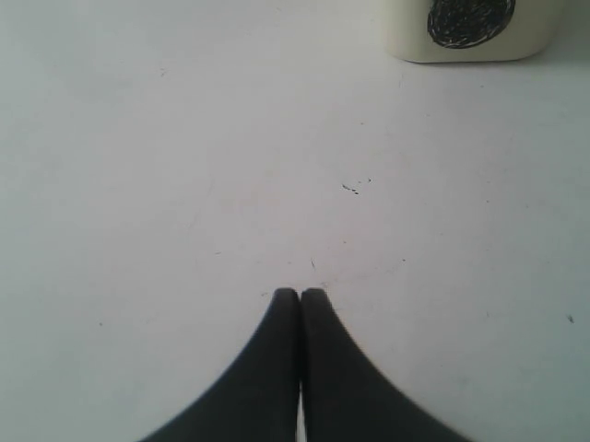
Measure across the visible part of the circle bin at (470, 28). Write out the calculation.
Actual size: about 14.5 cm
Edge pixels: (385, 31), (554, 31)
Apparent size = 554 - 385 = 169 px
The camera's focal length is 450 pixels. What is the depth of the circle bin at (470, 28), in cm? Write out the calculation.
Distance from the camera = focal length * actual size / apparent size = 450 * 14.5 / 169 = 38.6 cm
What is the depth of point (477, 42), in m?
0.40
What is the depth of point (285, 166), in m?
0.35
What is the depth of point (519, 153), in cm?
33.4
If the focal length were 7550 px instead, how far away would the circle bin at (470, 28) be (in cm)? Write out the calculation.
Distance from the camera = focal length * actual size / apparent size = 7550 * 14.5 / 169 = 647.8 cm
